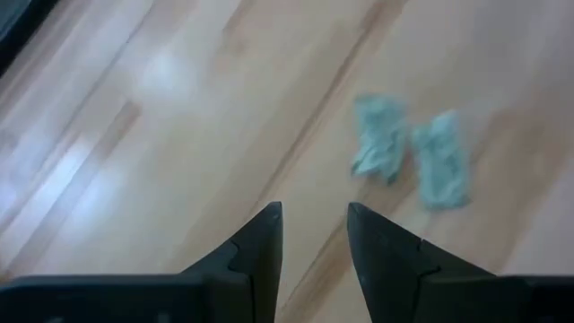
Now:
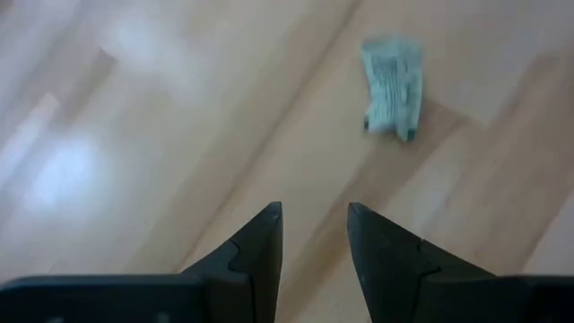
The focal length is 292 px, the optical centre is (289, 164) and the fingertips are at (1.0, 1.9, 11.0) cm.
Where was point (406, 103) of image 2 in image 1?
[391, 149]
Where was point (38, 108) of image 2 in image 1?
[75, 145]
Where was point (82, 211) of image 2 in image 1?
[116, 232]
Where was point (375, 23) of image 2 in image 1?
[366, 81]
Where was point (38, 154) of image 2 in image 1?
[77, 183]
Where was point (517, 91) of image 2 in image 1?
[478, 143]
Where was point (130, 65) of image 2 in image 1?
[156, 109]
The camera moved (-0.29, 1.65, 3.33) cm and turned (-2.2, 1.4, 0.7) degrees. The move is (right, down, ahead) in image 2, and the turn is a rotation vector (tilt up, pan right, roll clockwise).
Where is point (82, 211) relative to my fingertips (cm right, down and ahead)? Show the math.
In image 1: (116, 232)
Lens distortion: small
Without the rotation = (116, 232) rotated by (2.2, -1.4, -0.7) degrees = (109, 223)
Parallax in x = 109 - 82 = 27 px
Pixels from centre = 109 - 289 = -180 px
Depth = (focal length * move right - pixels from centre * move ahead) / parallax = (292 * (-0.29) - (-180) * 3.33) / 27 = (-84.68 - (-599.4)) / 27 = 514.72 / 27 = 19.1 cm
Right of the camera: about -13.8 cm
Down from the camera: about 3.1 cm
Offset = (right, down, depth) - fingertips = (-13.8, 3.1, 19.1) - (1.0, 1.9, 11.0) = (-14.8, 1.2, 8.1) cm
Would the fingertips close on that exact spot? no
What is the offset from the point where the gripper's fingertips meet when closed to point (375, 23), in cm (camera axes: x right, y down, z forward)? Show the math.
In image 1: (366, 81)
Lens distortion: small
Without the rotation = (366, 81) rotated by (2.2, -1.4, -0.7) degrees = (358, 68)
Parallax in y = 68 - 23 = 45 px
Pixels from centre = 68 - 164 = -96 px
Depth = (focal length * move down - pixels from centre * move ahead) / parallax = (292 * 1.65 - (-96) * 3.33) / 45 = (481.8 - (-319.68)) / 45 = 801.48 / 45 = 17.8 cm
Right of the camera = (x - centre x) * depth / focal length = (375 - 289) * 17.8 / 292 = 5.2 cm
Down from the camera = (y - centre y) * depth / focal length = (23 - 164) * 17.8 / 292 = -8.6 cm
Offset = (right, down, depth) - fingertips = (5.2, -8.6, 17.8) - (1.0, 1.9, 11.0) = (4.2, -10.5, 6.8) cm
Would the fingertips close on that exact spot? no
